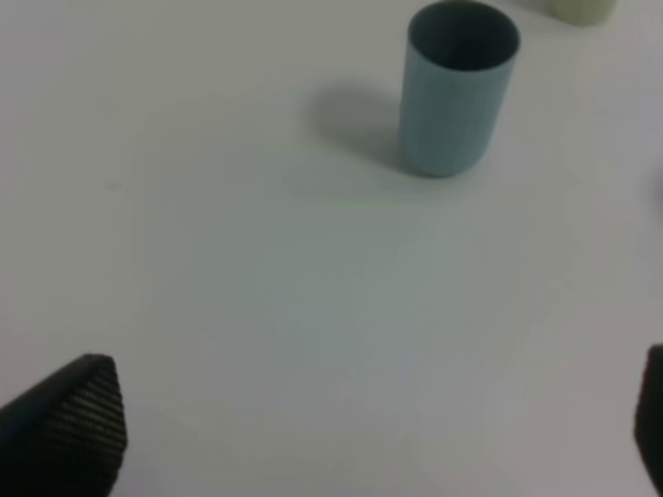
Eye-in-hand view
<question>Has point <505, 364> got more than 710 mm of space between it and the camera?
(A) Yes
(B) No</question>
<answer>(B) No</answer>
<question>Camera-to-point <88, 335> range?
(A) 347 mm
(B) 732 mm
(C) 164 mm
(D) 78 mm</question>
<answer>(A) 347 mm</answer>
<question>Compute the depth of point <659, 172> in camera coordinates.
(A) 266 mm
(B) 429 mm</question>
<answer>(B) 429 mm</answer>
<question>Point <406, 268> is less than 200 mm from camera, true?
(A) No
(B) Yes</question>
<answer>(A) No</answer>
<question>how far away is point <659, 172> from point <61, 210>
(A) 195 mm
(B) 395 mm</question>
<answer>(B) 395 mm</answer>
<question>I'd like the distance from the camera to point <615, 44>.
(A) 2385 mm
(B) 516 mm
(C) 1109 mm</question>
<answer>(B) 516 mm</answer>
